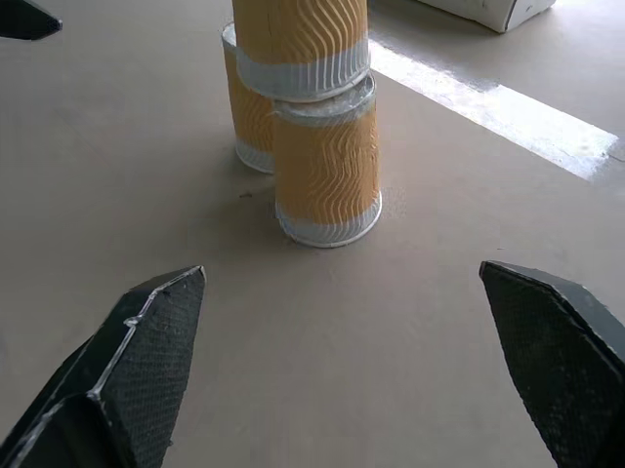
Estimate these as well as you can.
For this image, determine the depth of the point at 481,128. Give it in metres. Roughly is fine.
0.30 m.

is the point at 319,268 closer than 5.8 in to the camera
No.

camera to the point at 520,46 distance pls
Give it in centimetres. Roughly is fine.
36 cm.

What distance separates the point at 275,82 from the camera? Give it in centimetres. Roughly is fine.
18 cm.

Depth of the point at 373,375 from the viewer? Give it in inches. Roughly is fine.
7 in.

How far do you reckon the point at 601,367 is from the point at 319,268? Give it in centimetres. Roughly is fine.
17 cm.

